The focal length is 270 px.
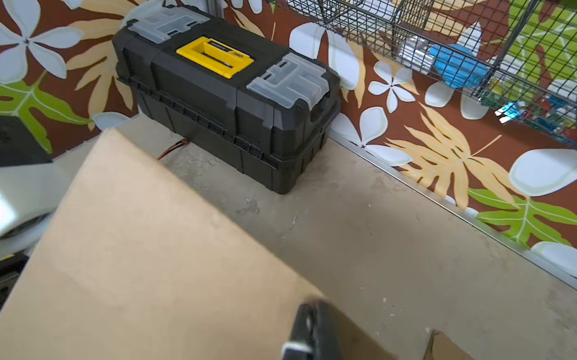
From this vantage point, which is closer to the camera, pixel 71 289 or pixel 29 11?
pixel 71 289

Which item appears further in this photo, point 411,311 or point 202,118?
point 202,118

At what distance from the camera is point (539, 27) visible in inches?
12.73

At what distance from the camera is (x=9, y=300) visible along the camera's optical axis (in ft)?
0.42

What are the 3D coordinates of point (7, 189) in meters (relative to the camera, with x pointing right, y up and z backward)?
(-0.095, -0.002, -0.101)

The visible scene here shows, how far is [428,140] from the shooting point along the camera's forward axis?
52.6cm

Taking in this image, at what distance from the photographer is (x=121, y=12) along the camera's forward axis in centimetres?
55.2

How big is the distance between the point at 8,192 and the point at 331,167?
52.3cm

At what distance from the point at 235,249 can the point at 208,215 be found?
0.01 m

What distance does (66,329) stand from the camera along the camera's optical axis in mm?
122

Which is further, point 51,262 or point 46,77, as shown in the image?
point 46,77

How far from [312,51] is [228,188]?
1.076 ft

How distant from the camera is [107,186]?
0.11 m

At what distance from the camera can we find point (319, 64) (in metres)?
0.48

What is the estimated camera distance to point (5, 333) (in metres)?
0.13

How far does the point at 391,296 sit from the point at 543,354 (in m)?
0.24

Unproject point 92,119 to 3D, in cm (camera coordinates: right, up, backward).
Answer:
(-42.5, 12.5, -62.3)

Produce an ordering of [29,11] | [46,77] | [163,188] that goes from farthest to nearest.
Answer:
1. [46,77]
2. [29,11]
3. [163,188]

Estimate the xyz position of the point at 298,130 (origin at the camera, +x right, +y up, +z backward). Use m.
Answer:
(0.016, 0.073, -0.417)

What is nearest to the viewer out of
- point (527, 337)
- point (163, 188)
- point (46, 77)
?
point (163, 188)

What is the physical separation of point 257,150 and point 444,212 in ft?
1.29

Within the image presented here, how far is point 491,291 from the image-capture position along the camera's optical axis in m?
0.45

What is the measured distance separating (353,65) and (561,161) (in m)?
0.38
